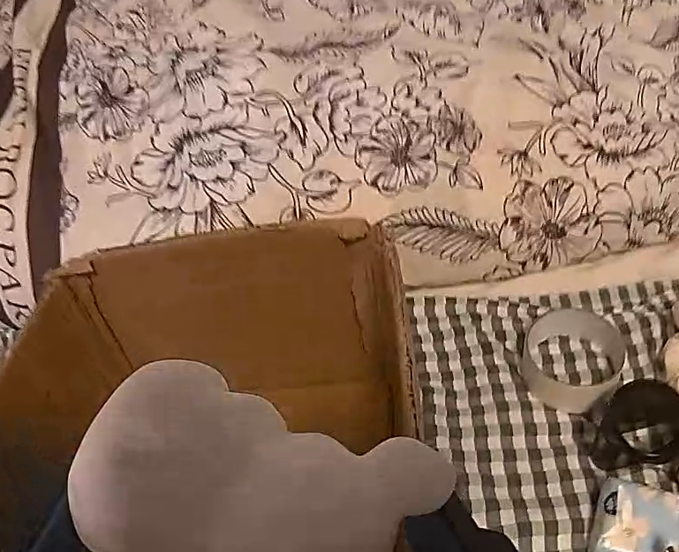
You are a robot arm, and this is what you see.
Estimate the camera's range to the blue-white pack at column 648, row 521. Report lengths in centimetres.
27.6 centimetres
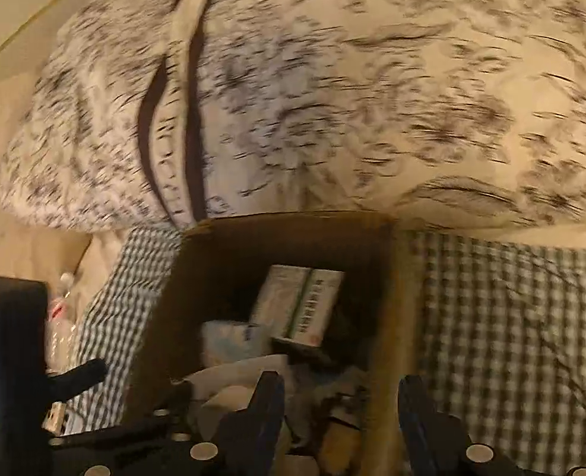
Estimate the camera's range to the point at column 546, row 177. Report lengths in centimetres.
32.1 centimetres
